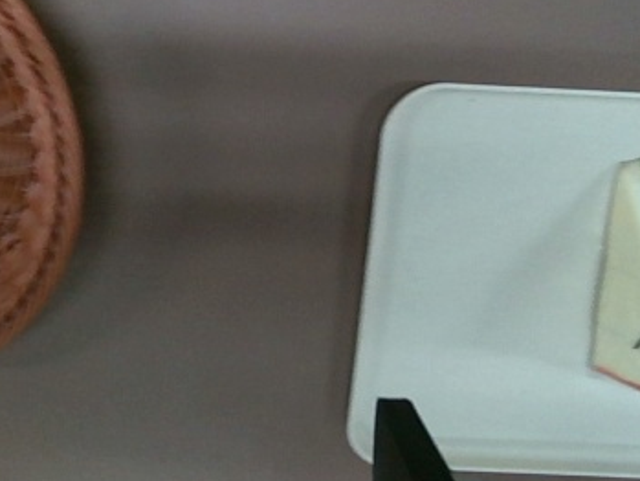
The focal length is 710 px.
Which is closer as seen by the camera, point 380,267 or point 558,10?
point 558,10

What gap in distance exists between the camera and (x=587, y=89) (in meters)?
0.428

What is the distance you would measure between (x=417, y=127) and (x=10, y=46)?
23.1 cm

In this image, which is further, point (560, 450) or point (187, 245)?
point (560, 450)

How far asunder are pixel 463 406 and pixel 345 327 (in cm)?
10.1

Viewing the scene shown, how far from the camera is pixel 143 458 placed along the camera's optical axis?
502 millimetres

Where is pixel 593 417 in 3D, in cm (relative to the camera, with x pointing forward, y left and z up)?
(52.2, -18.2, -11.8)

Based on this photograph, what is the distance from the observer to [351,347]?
0.483 m

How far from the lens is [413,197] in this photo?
442mm

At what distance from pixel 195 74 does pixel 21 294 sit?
0.159 metres

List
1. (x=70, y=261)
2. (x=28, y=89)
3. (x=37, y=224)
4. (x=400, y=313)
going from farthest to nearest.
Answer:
(x=400, y=313)
(x=70, y=261)
(x=37, y=224)
(x=28, y=89)

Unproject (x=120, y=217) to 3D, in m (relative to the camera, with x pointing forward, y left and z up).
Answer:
(0.428, 0.123, 0.014)

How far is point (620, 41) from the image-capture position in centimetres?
41.8

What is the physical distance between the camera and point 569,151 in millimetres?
441

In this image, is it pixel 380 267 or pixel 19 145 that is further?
pixel 380 267

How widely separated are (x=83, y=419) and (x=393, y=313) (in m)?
0.223

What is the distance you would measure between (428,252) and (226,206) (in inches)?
5.08

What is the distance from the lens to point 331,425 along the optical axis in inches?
19.91

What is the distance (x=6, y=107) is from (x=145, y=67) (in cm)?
8.2

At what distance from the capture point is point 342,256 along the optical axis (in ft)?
1.493

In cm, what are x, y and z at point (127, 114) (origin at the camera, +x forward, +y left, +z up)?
(40.2, 11.3, 7.3)

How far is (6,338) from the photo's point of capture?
0.390m

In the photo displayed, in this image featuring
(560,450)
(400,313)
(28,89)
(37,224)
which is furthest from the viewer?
(560,450)
